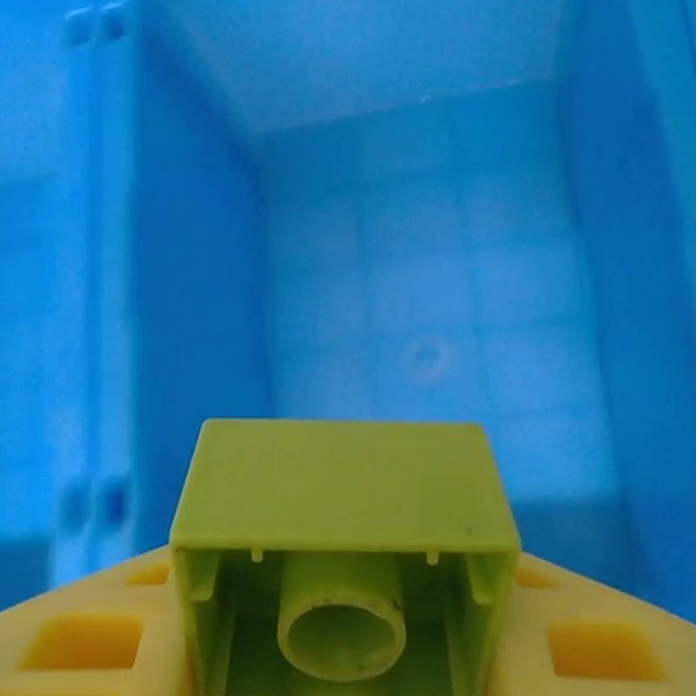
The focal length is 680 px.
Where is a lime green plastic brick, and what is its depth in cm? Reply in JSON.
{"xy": [334, 570], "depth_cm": 6.8}
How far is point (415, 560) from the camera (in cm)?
7.2
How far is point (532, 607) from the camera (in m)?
0.072
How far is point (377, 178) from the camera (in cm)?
28.0
